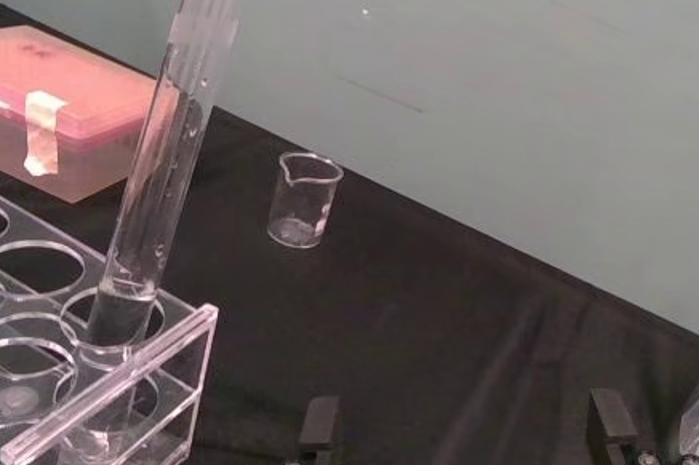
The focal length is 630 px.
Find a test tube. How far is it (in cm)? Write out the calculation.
Pixel: (203, 29)
Opposite edges: (139, 144), (194, 160)
Span in pixels = √((194 − 139)² + (160 − 144)²) = 57 px
Physical span ≈ 1.7 cm
Distance = focal length × physical span ÷ span in pixels = 630 × 1.7 ÷ 57 = 18.8 cm
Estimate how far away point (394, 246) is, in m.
0.430
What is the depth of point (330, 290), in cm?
36.9
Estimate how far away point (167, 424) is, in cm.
21.7
